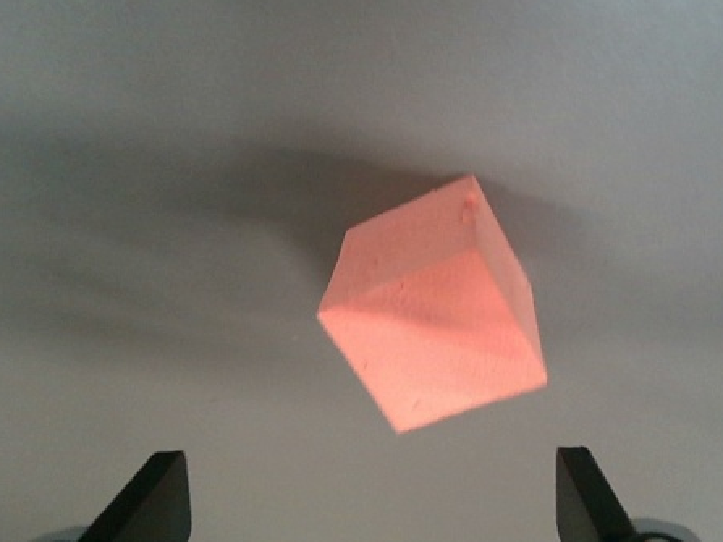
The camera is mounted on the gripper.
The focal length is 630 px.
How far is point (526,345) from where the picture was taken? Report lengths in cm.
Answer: 21.0cm
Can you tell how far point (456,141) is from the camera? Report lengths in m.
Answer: 0.235m
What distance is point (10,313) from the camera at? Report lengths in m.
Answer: 0.316m
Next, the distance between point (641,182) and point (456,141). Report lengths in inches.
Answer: 2.9in
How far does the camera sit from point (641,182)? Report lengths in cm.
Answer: 23.1cm
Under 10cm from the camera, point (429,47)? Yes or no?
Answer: no
